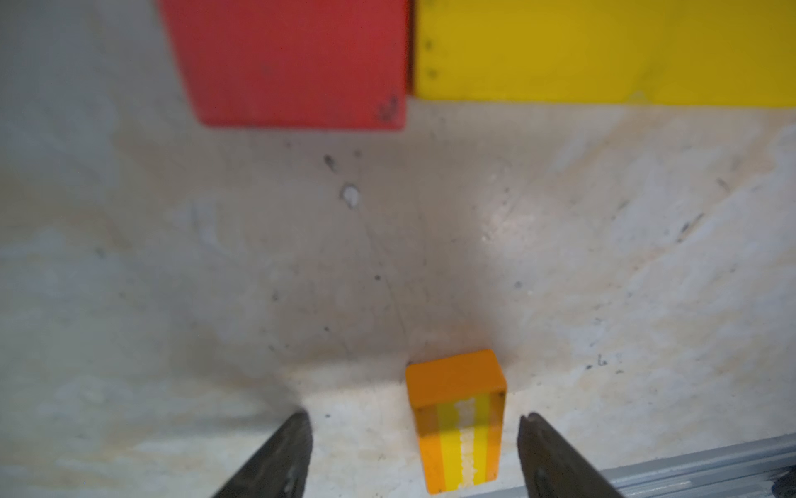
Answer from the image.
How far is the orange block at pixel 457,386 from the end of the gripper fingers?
Around 28 millimetres to the orange block at pixel 457,386.
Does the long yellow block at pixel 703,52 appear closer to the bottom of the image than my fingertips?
No.
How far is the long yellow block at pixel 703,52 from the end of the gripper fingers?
Around 106 millimetres to the long yellow block at pixel 703,52.
